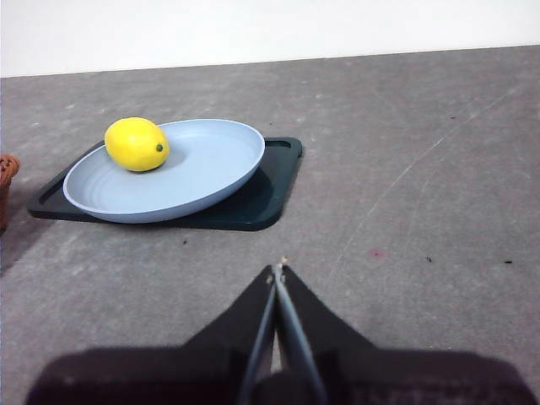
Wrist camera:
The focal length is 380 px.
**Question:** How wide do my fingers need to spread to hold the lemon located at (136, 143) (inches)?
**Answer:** It's about 2.5 inches across.

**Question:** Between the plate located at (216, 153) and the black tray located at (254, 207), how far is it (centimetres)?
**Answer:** Around 11.0 centimetres.

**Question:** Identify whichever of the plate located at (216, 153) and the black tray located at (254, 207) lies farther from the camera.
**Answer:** It's the plate.

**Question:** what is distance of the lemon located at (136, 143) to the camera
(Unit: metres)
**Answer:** That's 0.384 metres.

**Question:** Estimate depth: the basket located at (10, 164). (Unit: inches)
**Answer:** The camera is 13.6 inches from the basket located at (10, 164).

